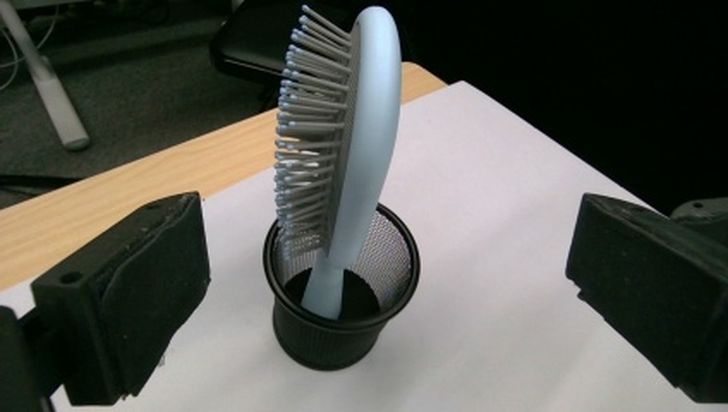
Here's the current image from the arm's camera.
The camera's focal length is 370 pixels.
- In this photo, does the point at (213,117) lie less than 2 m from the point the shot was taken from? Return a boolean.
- True
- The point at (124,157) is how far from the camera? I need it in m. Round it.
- I'd estimate 1.17 m.
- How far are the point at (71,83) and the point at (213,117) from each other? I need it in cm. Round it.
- Around 53 cm, point to point.
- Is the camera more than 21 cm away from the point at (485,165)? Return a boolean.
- True
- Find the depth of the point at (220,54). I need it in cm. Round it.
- Its depth is about 89 cm.
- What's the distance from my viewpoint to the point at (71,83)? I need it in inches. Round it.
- 53 in from the camera.
